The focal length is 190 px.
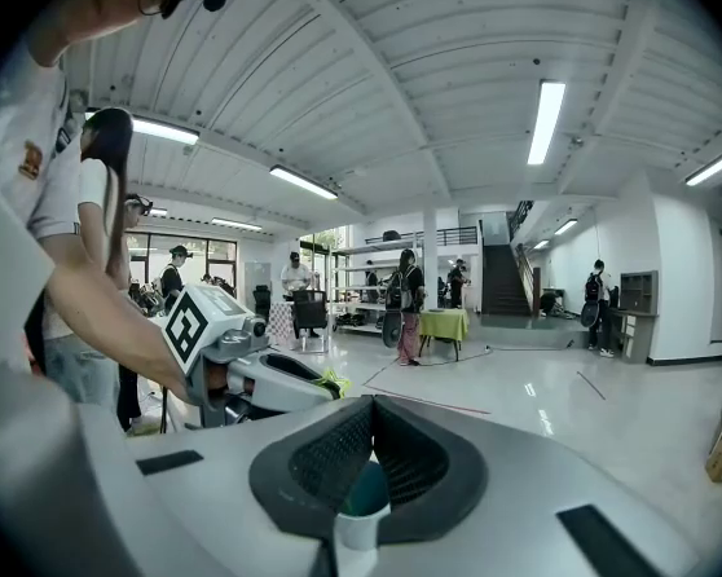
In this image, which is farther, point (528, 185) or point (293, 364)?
point (528, 185)

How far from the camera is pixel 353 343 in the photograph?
3.58 metres

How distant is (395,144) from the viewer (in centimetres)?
227.5

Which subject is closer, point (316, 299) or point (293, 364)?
point (293, 364)

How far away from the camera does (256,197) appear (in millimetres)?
3666

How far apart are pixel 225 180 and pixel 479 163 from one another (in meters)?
4.21

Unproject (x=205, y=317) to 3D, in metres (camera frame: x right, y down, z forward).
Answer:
(-0.153, 0.026, 0.164)

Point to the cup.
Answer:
[368, 488]

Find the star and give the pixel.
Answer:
(339, 383)

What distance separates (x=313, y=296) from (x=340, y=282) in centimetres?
201.5

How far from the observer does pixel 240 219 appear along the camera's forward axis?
440.3 centimetres

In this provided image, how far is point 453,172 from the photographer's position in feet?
9.22

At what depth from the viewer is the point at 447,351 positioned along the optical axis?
2966 millimetres

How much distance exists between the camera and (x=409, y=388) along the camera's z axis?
6.393 ft

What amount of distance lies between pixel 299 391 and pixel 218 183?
4286 mm

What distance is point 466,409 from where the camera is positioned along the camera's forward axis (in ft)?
4.71

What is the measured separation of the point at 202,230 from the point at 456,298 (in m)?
7.44

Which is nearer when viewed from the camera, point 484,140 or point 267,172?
point 484,140

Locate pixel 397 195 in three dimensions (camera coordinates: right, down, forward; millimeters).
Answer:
(757, -1959, 3885)
